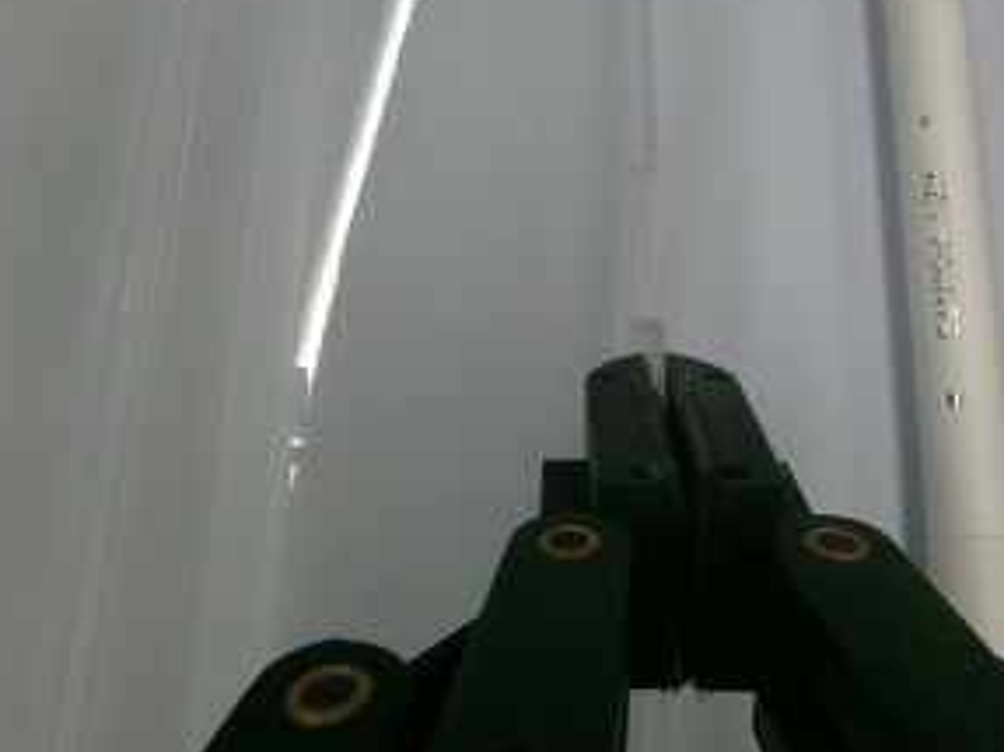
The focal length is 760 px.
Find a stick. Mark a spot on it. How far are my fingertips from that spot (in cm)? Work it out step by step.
Where the fingertips would meet: pixel (652, 418), depth ≈ 11.4 cm
Stick: pixel (942, 278), depth ≈ 12.1 cm
Forward = object depth - fingertip depth = 12.1 - 11.4 = 0.7 cm
Right of the fingertips ≈ 4.7 cm
Down from the fingertips ≈ -2.2 cm
Distance = √(forward² + right² + down²) = √(0.7² + 4.7² + (-2.2)²) = 5.2 cm
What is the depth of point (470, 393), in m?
0.135
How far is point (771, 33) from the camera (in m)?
0.146
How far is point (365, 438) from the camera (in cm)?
13.5
